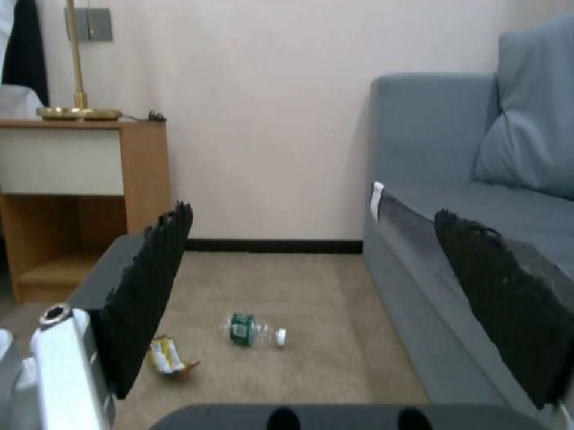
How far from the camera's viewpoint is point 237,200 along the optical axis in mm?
1286

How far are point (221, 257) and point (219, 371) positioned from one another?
587 millimetres

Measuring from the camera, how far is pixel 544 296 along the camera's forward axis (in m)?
0.073

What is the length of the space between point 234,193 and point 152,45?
1.832 ft

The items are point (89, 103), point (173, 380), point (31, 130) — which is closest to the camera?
point (173, 380)

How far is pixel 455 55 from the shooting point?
117.3cm

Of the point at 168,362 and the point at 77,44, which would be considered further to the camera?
the point at 77,44

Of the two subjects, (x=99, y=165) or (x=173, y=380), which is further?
(x=99, y=165)

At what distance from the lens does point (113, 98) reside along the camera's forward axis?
1.210 meters

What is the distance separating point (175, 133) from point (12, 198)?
554 mm

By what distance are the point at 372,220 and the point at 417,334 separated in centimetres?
47.8

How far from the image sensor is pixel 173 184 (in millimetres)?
1274

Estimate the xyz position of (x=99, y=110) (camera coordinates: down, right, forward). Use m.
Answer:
(-0.253, -0.602, 0.922)

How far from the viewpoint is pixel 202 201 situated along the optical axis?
4.215ft

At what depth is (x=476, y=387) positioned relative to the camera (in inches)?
17.12

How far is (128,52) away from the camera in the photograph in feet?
3.882

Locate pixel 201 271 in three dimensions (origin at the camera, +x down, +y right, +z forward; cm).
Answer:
(16.7, -34.6, 116.0)

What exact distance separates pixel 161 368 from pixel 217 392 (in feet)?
0.465

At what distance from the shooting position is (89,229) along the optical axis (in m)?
1.204

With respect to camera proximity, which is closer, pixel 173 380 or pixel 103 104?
pixel 173 380

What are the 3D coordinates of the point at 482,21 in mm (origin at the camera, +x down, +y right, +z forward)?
(-582, 775, 1151)

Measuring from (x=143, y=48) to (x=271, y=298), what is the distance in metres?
0.921

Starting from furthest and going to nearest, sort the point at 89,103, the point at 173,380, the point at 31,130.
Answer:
the point at 89,103
the point at 31,130
the point at 173,380
